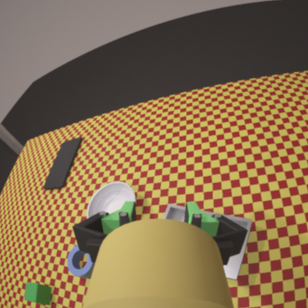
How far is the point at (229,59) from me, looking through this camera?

1969 mm

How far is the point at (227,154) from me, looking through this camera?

328 mm

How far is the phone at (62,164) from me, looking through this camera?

474 mm

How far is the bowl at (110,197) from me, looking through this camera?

357 mm

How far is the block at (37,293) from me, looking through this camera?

254 mm

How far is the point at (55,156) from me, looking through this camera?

529 mm

